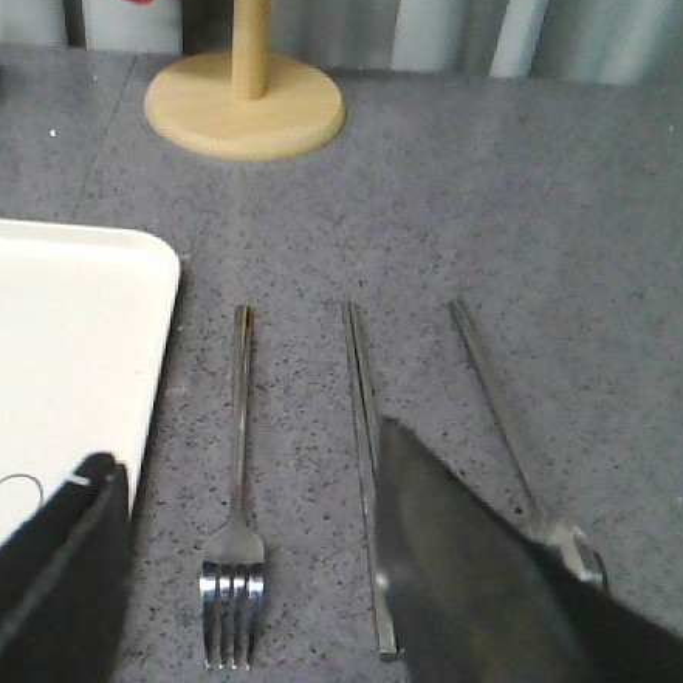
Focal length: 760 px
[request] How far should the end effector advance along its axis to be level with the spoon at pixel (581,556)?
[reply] 15.9cm
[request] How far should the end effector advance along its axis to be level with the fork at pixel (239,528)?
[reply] 15.5cm
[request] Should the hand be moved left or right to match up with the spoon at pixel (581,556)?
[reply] right
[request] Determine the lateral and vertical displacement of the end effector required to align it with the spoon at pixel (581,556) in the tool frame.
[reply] 13.4cm right, 13.9cm down
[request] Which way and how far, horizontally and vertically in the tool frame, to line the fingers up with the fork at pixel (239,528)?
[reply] 0.5cm left, 12.4cm down
